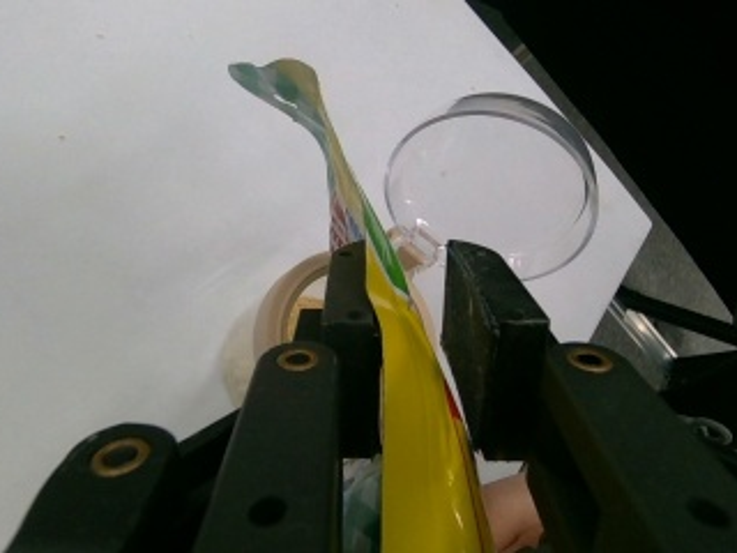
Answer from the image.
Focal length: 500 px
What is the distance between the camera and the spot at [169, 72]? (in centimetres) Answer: Approximately 30.2 centimetres
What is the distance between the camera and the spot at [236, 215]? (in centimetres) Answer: Approximately 29.8 centimetres
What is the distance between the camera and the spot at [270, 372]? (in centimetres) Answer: Approximately 7.2 centimetres
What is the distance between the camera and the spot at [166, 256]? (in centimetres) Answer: Approximately 27.4 centimetres
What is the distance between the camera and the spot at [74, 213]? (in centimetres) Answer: Approximately 25.9 centimetres
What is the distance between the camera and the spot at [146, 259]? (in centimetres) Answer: Approximately 26.9 centimetres
